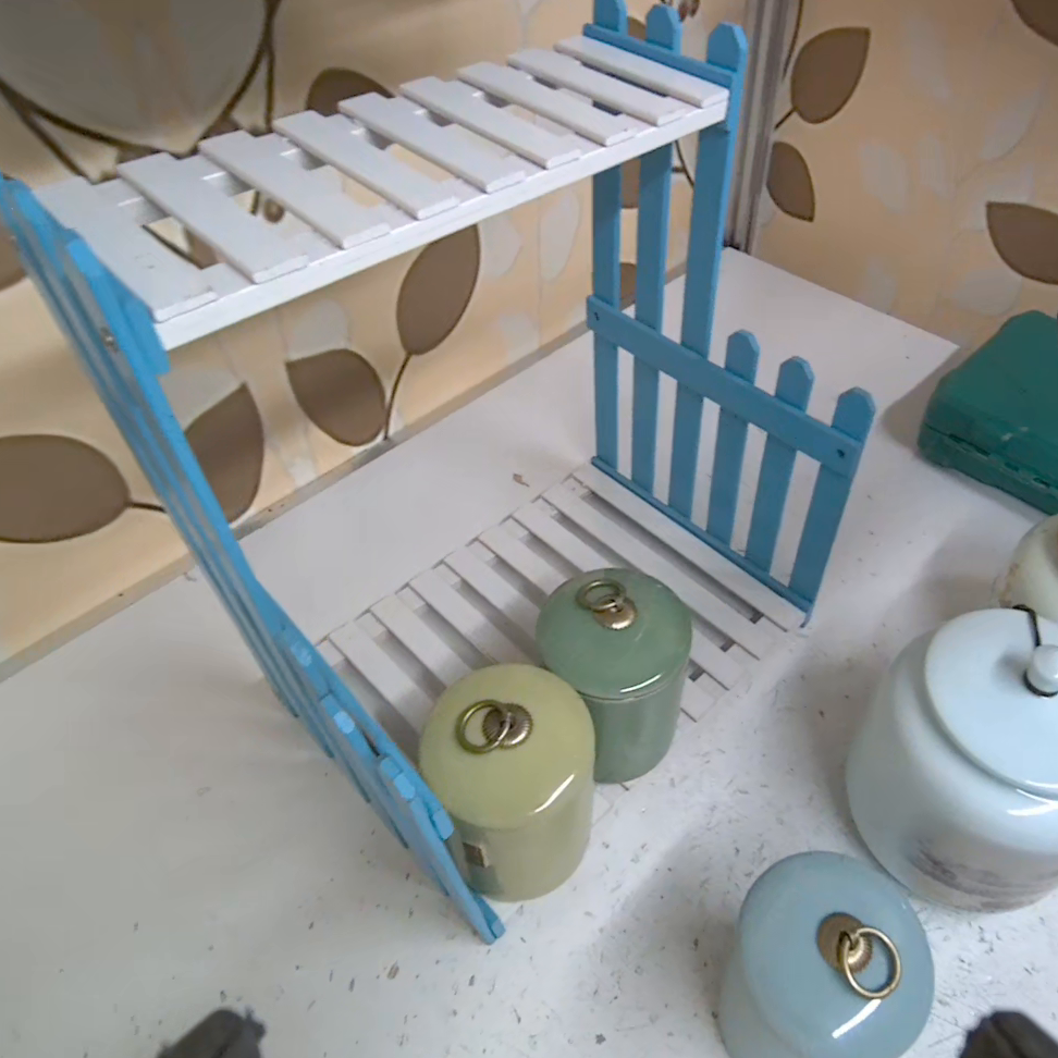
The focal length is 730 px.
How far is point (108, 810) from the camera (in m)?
0.414
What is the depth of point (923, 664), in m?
0.353
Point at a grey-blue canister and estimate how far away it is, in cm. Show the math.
Pixel: (826, 980)
Edge pixels: (730, 955), (932, 1008)
Size in pixels = √((932 − 730)² + (1008 − 955)²) = 209 px
Physical size ≈ 7.9 cm
Depth = focal length × physical size / size in pixels = 730 × 7.9 / 209 = 27.6 cm
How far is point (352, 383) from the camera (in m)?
0.600
